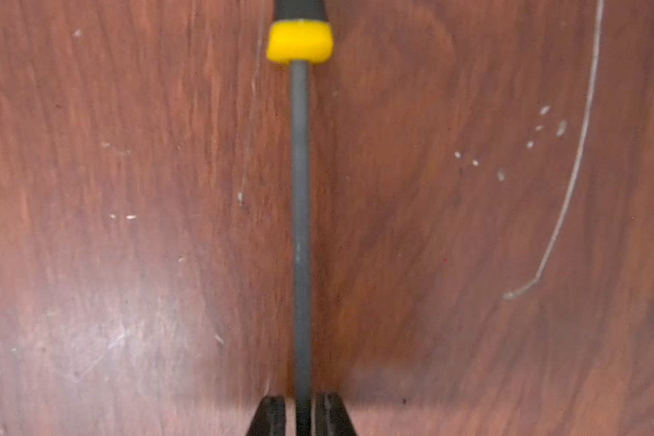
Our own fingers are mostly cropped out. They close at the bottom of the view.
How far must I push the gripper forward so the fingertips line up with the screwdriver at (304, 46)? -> about 1.5 centimeters
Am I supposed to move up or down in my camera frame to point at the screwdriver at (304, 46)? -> up
